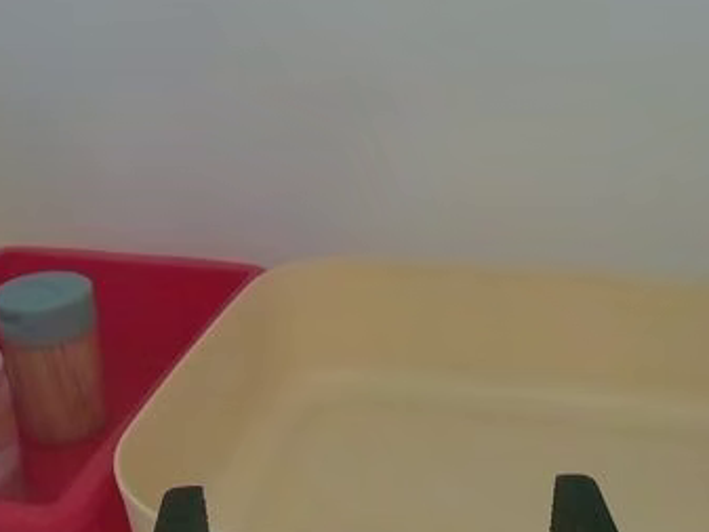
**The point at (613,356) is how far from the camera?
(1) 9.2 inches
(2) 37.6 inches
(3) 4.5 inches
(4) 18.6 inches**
(4) 18.6 inches

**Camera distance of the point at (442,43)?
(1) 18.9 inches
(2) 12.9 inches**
(1) 18.9 inches

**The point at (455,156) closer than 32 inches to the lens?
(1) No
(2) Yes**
(2) Yes

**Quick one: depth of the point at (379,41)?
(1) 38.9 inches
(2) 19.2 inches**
(2) 19.2 inches

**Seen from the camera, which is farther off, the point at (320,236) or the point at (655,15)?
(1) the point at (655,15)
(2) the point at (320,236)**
(2) the point at (320,236)

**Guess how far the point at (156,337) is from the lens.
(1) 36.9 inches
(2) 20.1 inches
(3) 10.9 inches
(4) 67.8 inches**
(2) 20.1 inches

